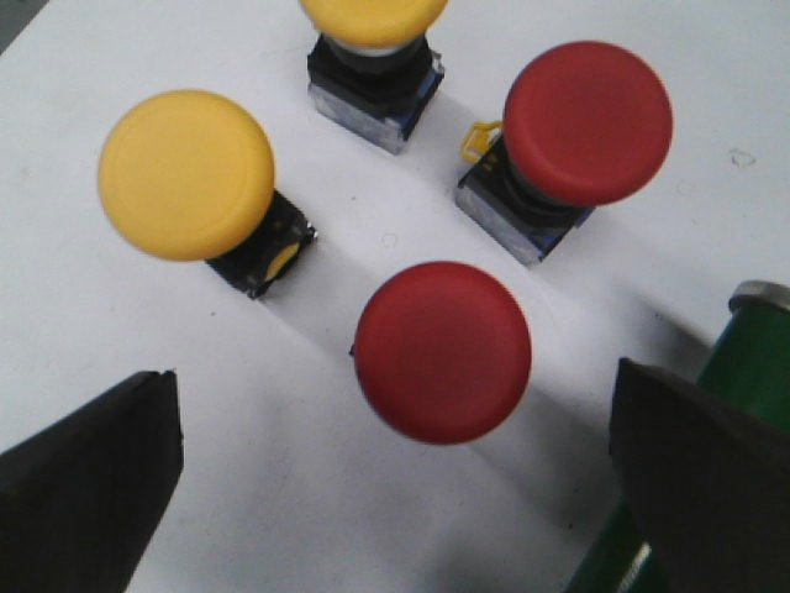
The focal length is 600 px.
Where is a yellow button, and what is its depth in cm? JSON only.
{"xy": [188, 161], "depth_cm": 13.3}
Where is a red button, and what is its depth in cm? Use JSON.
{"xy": [442, 351], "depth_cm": 12.8}
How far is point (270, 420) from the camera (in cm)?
19.7
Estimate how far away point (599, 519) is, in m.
0.194
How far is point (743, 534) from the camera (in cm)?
7.0
